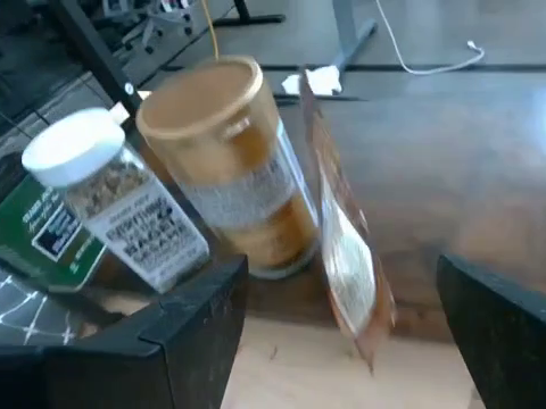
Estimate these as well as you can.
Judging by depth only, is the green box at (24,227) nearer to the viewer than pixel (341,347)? Yes
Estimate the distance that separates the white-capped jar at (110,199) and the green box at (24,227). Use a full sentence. The green box at (24,227) lies at a distance from the white-capped jar at (110,199) of about 8.8 cm.
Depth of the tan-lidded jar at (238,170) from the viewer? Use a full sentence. The scene depth at the tan-lidded jar at (238,170) is 16.3 cm.
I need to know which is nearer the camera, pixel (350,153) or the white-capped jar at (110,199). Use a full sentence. Of pixel (350,153) and the white-capped jar at (110,199), nearest the camera position is the white-capped jar at (110,199).
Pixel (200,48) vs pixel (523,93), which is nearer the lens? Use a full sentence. In the comparison between pixel (200,48) and pixel (523,93), the closer to the camera is pixel (523,93).
